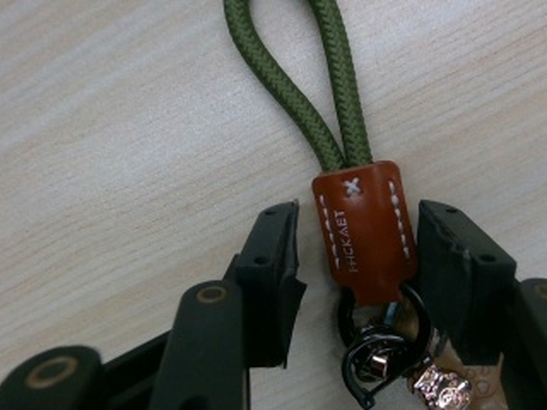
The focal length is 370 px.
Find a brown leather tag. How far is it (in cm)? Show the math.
Location: (368, 231)
Endpoints: (353, 168), (382, 302)
Apparent span = √((382 − 353)² + (302 − 168)²) = 137 px
Physical span ≈ 3.5 cm
Depth = focal length × physical span / apparent span = 370 × 3.5 / 137 = 9.5 cm
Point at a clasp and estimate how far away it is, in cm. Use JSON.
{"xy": [385, 342], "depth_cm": 9.3}
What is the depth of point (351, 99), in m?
0.101
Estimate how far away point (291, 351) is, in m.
0.115
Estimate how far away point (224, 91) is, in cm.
10.7
